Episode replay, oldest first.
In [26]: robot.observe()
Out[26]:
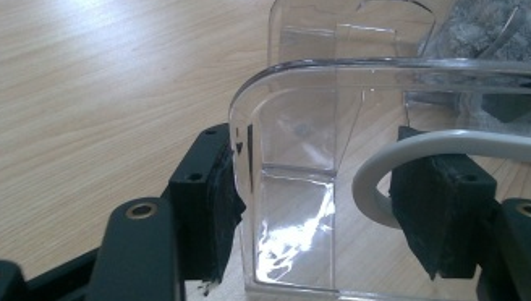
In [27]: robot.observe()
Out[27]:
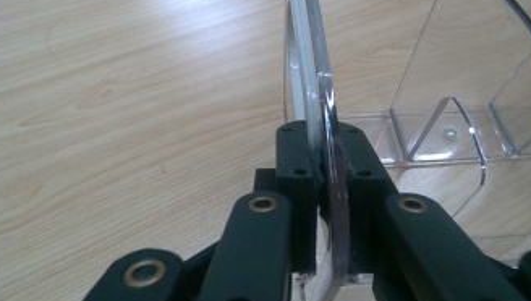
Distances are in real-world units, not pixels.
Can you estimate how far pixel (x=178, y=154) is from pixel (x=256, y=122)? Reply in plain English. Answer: approx 0.059 metres
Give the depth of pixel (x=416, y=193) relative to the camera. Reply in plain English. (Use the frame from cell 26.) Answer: Roughly 0.091 metres from the viewpoint.
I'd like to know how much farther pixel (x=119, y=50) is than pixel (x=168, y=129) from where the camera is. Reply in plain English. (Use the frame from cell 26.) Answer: By about 0.053 metres.
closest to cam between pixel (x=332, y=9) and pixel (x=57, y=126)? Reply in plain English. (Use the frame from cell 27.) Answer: Pixel (x=57, y=126), I think.
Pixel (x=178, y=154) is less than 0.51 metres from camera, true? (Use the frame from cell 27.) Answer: yes
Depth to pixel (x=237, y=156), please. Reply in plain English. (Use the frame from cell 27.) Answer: About 0.244 metres.
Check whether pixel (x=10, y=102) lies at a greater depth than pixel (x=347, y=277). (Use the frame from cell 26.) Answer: yes
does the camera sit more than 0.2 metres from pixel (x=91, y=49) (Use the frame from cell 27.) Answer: yes
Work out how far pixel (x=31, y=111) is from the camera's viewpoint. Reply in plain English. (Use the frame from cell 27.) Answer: Its depth is about 0.274 metres.
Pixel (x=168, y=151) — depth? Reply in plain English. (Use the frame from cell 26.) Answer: That's 0.237 metres.
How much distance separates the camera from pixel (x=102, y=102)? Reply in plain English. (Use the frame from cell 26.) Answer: Close to 0.265 metres.
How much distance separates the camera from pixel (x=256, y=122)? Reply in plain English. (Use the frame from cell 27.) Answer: Maybe 0.260 metres.
